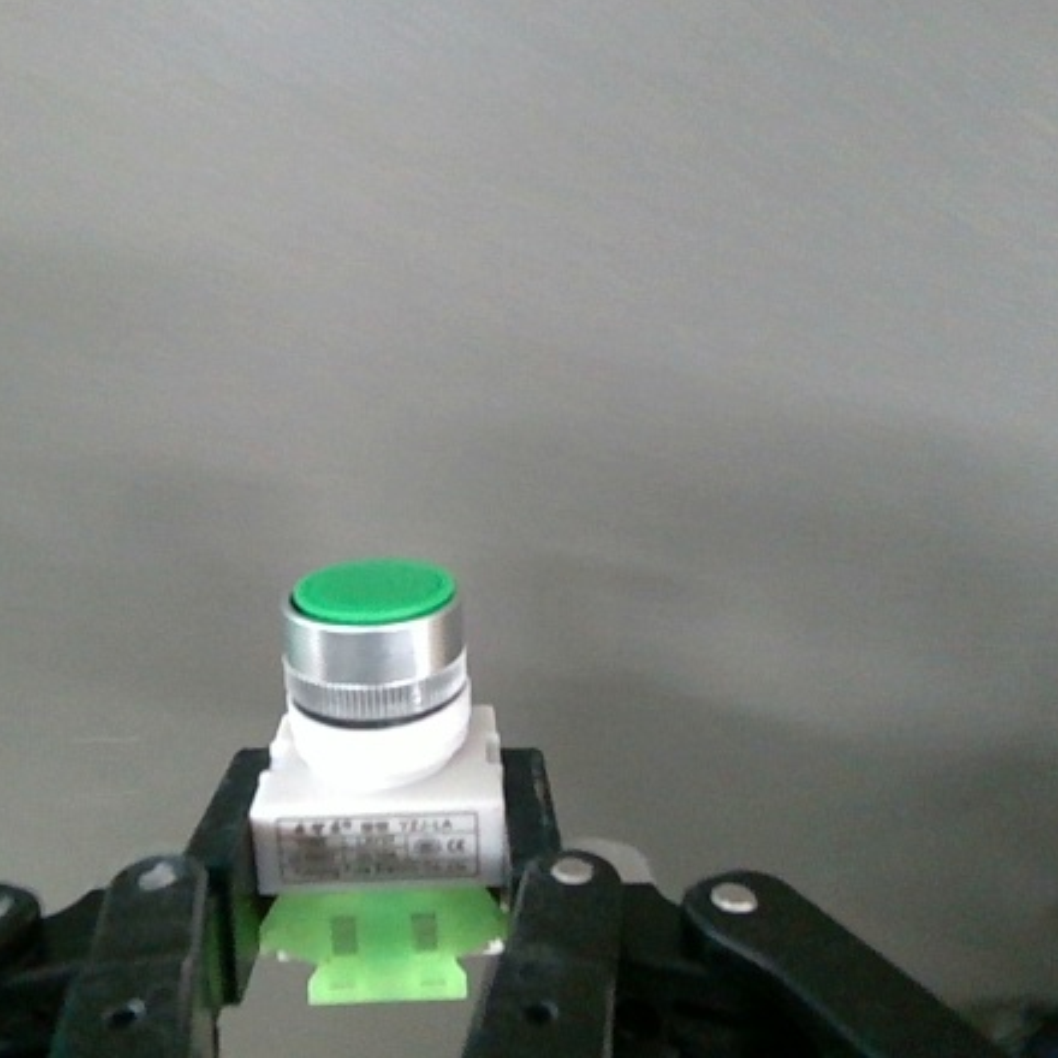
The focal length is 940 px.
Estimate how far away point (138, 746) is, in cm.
25.4
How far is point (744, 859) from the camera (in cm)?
23.9
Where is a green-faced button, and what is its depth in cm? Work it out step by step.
Pixel: (385, 590)
Edge pixels: (294, 591), (455, 591)
Span in pixels = 455 - 294 = 161 px
Physical span ≈ 2.5 cm
Distance = focal length × physical span / span in pixels = 940 × 2.5 / 161 = 14.6 cm
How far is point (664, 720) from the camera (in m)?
0.231
